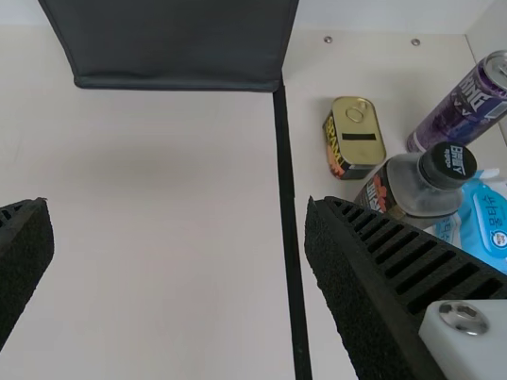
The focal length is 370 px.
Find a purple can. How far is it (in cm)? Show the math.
Pixel: (464, 105)
Endpoints: (450, 93), (487, 129)
Size in pixels = √((487 - 450)² + (129 - 93)²) = 52 px
Physical size ≈ 5.7 cm
Depth = focal length · physical size / size in pixels = 370 · 5.7 / 52 = 40.6 cm
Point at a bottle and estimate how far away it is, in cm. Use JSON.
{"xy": [417, 185], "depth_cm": 34.3}
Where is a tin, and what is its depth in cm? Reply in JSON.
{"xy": [355, 138], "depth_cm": 46.5}
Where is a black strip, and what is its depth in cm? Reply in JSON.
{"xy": [290, 213], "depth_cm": 46.5}
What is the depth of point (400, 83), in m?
0.554
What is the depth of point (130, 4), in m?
0.415
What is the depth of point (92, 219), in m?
0.459
